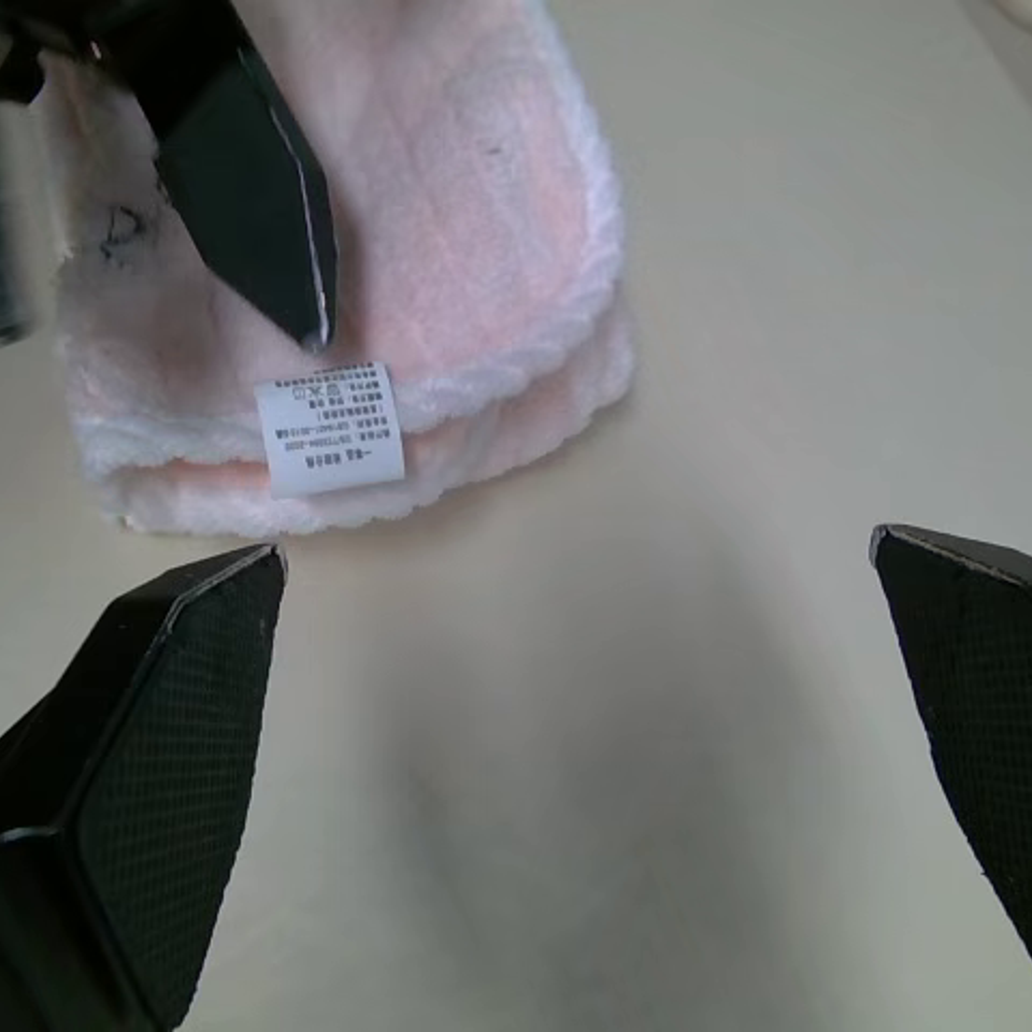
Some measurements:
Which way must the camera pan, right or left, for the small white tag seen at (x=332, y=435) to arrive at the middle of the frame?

left

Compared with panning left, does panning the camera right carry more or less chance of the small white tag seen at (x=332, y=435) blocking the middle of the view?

less

